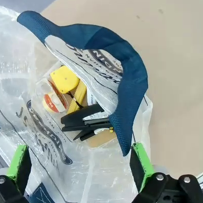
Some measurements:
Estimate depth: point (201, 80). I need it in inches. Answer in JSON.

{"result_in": 16.4}

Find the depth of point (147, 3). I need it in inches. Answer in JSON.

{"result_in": 16.0}

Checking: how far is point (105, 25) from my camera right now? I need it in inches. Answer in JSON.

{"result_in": 16.6}

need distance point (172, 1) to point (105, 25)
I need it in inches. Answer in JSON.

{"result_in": 7.3}

